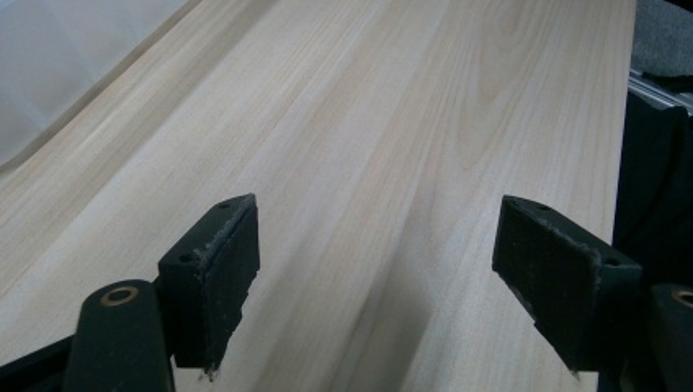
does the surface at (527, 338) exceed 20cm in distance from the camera No.
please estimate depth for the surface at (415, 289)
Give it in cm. 13cm.
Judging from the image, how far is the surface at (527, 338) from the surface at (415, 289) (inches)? 2in.
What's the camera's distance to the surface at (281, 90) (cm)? 16cm.
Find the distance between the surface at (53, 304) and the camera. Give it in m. 0.11m.
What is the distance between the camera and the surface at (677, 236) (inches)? 10in.
